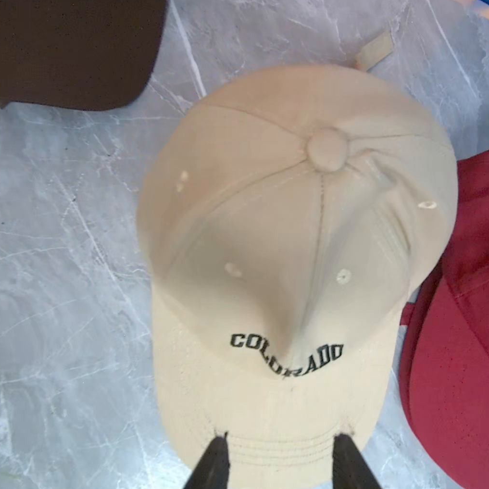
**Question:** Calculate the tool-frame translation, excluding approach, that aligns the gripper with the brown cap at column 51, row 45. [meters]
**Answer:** 0.163 meters left, then 0.117 meters up

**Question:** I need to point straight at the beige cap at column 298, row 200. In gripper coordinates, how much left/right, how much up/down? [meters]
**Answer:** 0.006 meters right, then 0.053 meters up

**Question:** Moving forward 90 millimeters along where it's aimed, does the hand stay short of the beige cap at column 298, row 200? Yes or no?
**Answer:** no

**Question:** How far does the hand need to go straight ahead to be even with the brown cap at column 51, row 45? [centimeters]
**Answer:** about 20.6 centimeters

